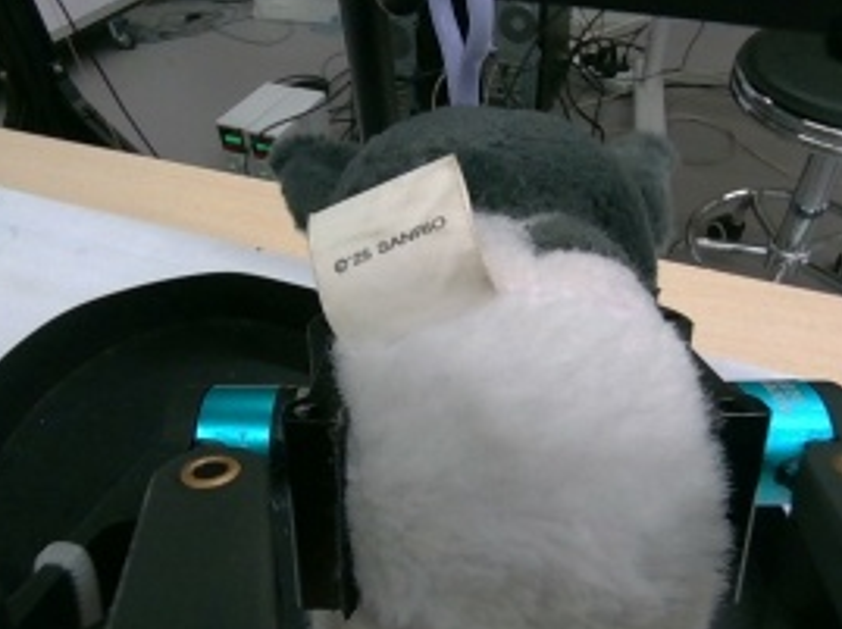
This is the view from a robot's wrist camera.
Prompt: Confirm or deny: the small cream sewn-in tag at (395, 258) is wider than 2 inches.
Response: no

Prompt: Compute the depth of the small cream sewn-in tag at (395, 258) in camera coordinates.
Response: about 3 inches

